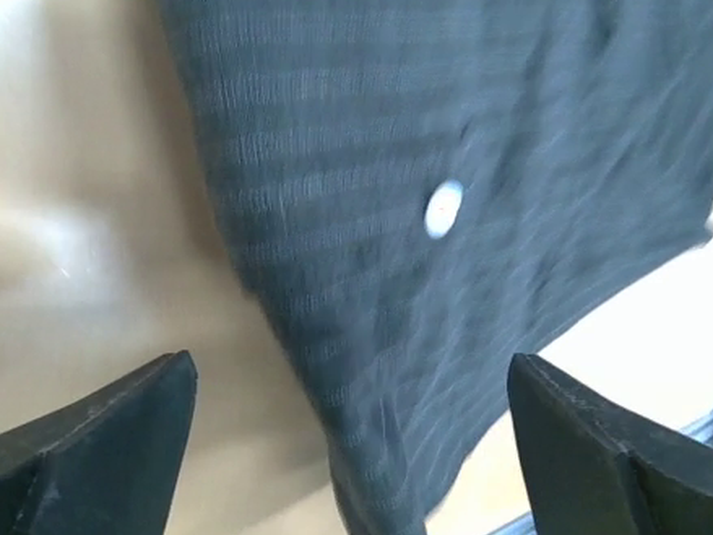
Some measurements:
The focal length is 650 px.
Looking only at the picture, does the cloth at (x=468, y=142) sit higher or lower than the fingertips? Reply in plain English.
In the picture, the cloth at (x=468, y=142) appears higher than the fingertips.
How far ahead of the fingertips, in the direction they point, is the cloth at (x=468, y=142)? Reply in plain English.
The forward distance from the fingertips along the approach axis to the cloth at (x=468, y=142) is 10.8 centimetres.
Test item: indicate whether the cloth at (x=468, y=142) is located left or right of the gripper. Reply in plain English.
Aligning the TCP with the cloth at (x=468, y=142) requires a shift to the right.
